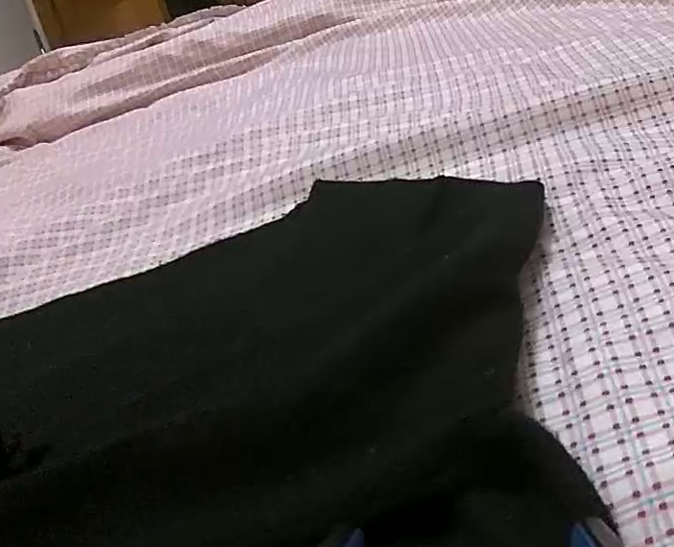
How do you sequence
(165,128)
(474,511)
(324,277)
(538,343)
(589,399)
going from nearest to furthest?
1. (474,511)
2. (589,399)
3. (538,343)
4. (324,277)
5. (165,128)

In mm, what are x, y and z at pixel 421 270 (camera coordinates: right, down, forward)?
(30, -1, 254)

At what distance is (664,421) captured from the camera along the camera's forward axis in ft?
0.550

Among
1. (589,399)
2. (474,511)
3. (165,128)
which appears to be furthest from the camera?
(165,128)

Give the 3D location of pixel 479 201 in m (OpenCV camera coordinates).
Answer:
(0.059, -0.031, 0.293)

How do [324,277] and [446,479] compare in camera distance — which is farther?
[324,277]

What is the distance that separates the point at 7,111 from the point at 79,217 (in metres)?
0.724

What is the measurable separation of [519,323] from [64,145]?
0.831 m

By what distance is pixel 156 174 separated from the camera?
52.7cm

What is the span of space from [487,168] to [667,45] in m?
0.182

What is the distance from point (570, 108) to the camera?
349 mm

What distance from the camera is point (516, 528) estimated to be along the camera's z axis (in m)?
0.140

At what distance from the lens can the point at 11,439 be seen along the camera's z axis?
254mm

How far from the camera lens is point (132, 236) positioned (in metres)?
0.449

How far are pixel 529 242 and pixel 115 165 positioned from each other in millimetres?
493

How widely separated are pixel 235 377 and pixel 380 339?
53 mm

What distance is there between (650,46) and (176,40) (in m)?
0.743

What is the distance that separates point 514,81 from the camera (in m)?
0.448

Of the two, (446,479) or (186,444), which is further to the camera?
(186,444)

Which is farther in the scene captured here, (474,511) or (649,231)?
(649,231)

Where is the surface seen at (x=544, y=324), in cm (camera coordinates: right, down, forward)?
(6.7, 1.6, 22.2)

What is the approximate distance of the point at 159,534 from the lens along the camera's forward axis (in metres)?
0.172

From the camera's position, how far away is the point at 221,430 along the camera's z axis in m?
0.188
